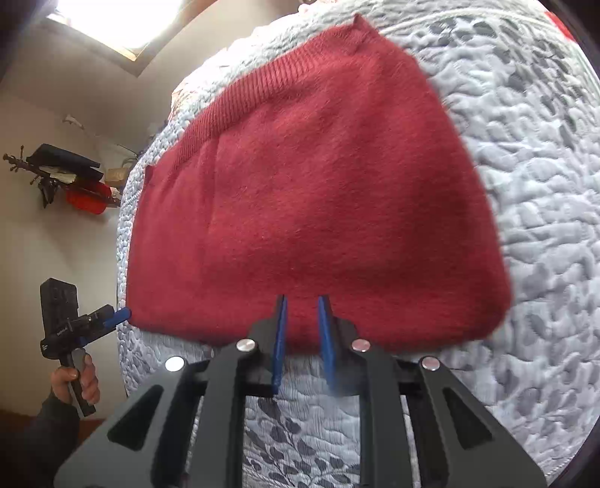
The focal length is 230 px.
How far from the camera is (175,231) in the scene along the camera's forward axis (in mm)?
286

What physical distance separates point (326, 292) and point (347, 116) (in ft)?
0.454

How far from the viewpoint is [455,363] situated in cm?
11.2

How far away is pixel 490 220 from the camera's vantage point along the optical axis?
106mm

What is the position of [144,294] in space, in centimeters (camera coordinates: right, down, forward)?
(-25.5, 7.9, 30.6)

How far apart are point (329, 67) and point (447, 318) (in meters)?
0.230

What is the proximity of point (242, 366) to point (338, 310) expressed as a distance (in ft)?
0.306

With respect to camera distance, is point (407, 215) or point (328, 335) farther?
point (407, 215)

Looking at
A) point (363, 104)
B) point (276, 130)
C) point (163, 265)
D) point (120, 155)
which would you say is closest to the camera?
point (363, 104)

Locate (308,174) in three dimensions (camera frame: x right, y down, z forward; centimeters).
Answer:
(0.6, -5.8, 18.0)

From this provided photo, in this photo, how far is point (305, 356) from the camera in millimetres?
167

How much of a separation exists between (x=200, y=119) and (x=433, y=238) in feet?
1.127

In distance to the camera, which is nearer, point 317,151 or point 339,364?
point 339,364

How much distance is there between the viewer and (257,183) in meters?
0.211

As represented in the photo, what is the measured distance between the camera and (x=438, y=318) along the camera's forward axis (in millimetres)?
117

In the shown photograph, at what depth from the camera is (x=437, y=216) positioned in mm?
126

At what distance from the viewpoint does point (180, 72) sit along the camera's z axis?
51.66 inches
